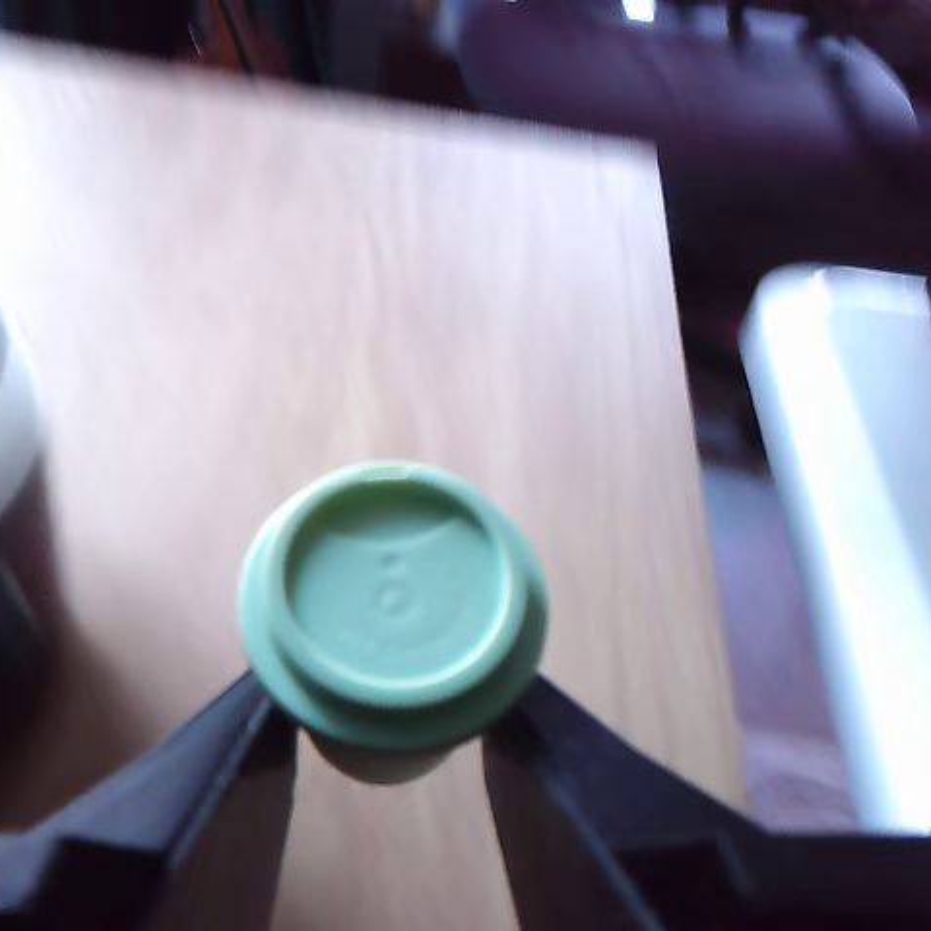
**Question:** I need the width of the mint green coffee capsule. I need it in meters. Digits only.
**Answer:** 0.03

